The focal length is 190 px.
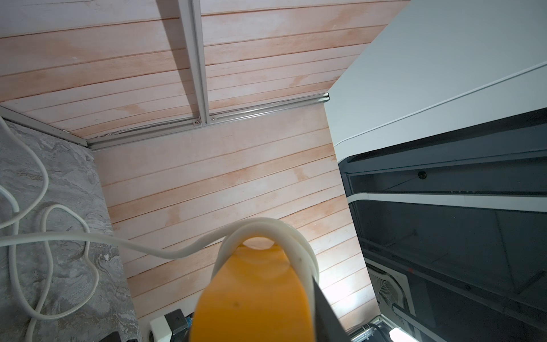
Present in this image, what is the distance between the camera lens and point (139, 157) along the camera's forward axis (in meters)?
0.68

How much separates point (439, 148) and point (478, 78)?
32.89 inches

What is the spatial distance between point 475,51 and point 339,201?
118.1cm

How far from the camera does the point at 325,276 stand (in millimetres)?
860

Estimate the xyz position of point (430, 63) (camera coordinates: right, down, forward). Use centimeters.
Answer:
(109.9, -70.8, 130.2)

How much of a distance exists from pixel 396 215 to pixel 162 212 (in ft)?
10.07

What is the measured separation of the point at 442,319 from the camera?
2.08m

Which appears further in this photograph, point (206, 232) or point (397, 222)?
point (397, 222)

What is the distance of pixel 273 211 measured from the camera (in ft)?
2.68

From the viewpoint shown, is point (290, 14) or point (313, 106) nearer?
point (290, 14)

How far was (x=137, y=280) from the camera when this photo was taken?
2.166 ft

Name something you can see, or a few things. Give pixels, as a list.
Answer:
- strip (305, 254)

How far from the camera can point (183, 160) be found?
2.370 feet

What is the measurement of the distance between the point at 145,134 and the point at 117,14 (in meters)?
0.43

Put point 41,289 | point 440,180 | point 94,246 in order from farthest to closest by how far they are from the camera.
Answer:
point 440,180 → point 94,246 → point 41,289

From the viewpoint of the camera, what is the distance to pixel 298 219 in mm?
846

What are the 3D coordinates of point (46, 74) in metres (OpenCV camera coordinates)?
(-0.402, -0.171, 0.346)

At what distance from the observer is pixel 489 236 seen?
6.232 feet
